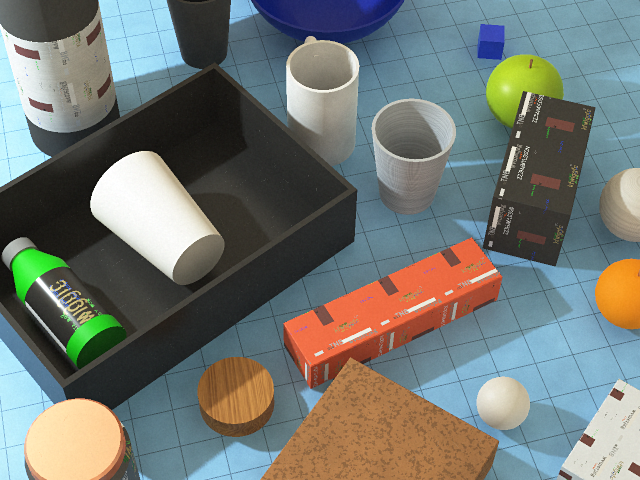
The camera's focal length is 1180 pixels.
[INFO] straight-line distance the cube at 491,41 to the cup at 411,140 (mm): 175
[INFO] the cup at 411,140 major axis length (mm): 105
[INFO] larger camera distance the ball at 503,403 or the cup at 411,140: cup
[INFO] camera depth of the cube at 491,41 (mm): 1195
